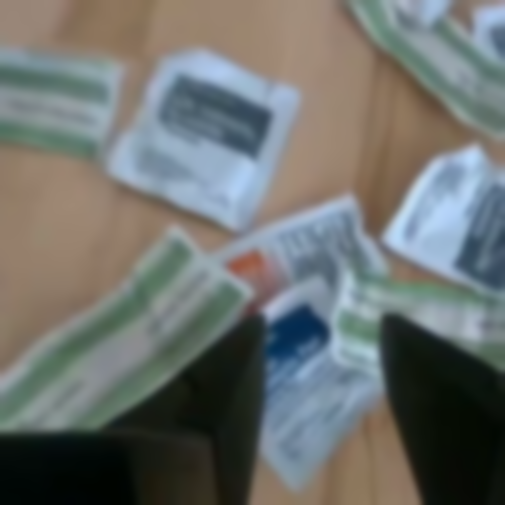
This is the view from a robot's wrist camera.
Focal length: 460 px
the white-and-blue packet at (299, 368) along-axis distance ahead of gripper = 2.3 cm.
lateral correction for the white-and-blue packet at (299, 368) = 0.7 cm to the left.
